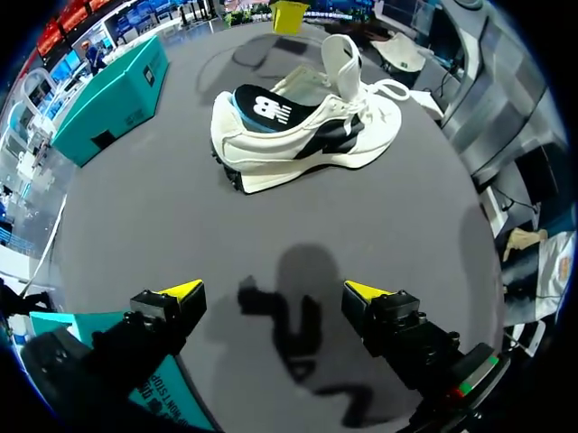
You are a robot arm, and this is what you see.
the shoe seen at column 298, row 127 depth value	0.171 metres
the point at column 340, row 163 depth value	0.250 metres
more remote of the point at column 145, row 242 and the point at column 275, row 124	The point at column 145, row 242
